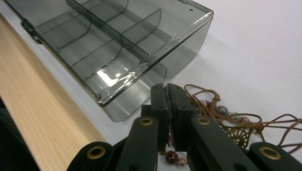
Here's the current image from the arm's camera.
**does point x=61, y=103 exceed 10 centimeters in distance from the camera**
Yes

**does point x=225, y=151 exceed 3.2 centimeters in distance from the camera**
Yes

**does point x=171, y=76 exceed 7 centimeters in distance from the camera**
Yes

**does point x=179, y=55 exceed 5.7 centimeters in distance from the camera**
Yes

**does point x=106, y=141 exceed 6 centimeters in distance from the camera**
Yes

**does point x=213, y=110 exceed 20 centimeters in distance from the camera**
No

